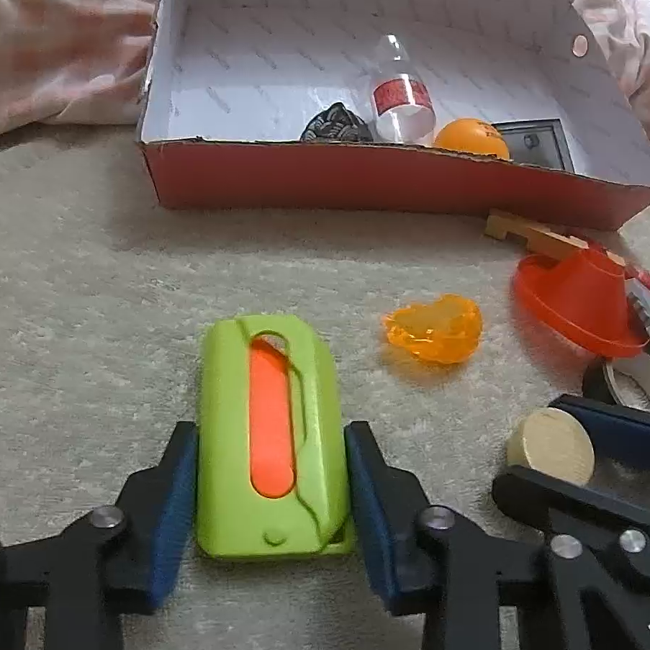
Between the green-orange case and the beige blanket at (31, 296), the one more in the foreground is the green-orange case.
Side to side, the width of the green-orange case is about 3.7 centimeters.
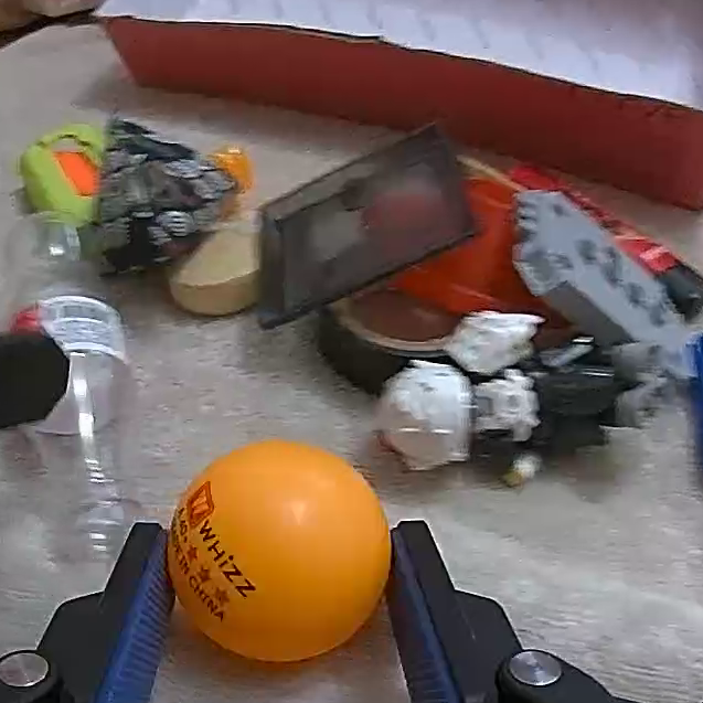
Side to side, the width of the orange ball is about 3.6 centimeters.
